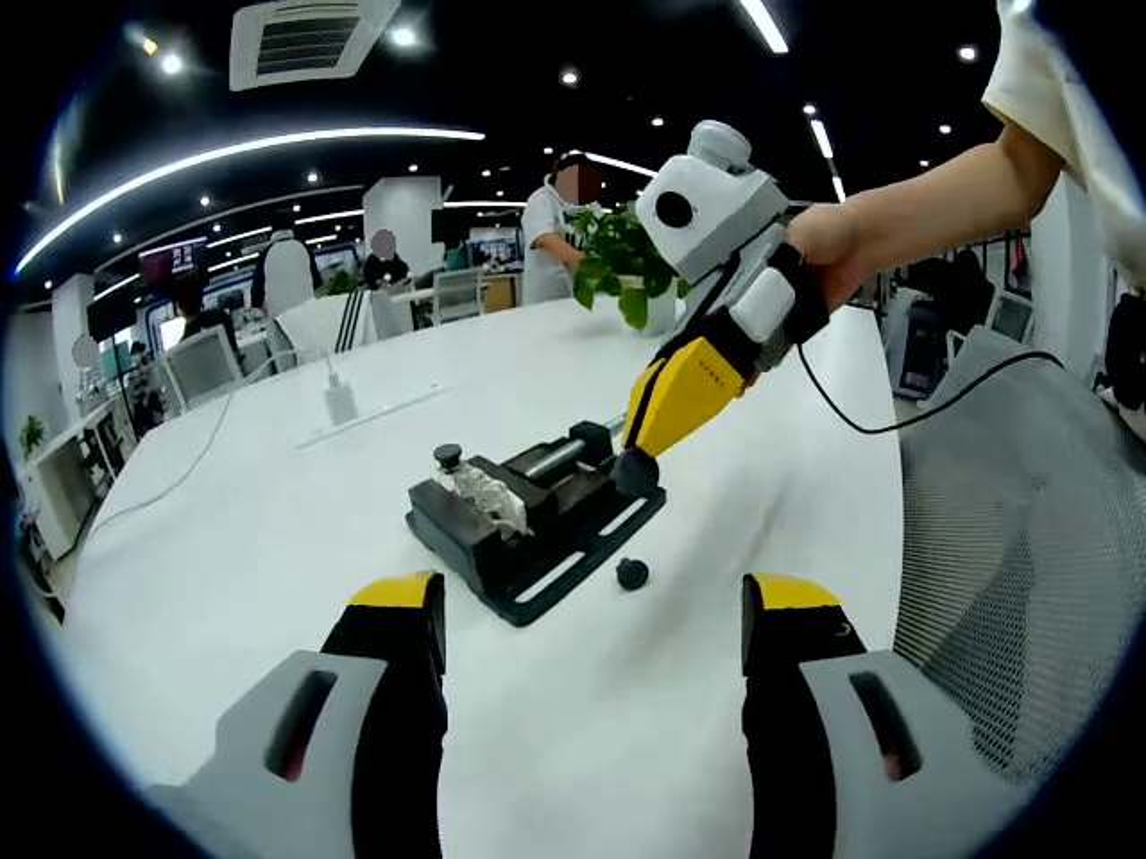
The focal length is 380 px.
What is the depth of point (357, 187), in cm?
431.4
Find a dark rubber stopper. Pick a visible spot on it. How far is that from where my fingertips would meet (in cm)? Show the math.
Where the fingertips would meet: pixel (596, 595), depth ~ 11.6 cm
Dark rubber stopper: pixel (634, 473), depth ~ 13.9 cm
Forward = object depth - fingertip depth = 13.9 - 11.6 = 2.3 cm
Right of the fingertips ~ 1.5 cm
Down from the fingertips ~ -3.8 cm
Total distance = sqrt(forward**2 + right**2 + down**2) = sqrt(2.3**2 + 1.5**2 + (-3.8)**2) = 4.7 cm
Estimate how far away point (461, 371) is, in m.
0.623
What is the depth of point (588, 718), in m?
0.128
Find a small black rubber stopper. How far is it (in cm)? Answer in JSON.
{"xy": [631, 571], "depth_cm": 19.9}
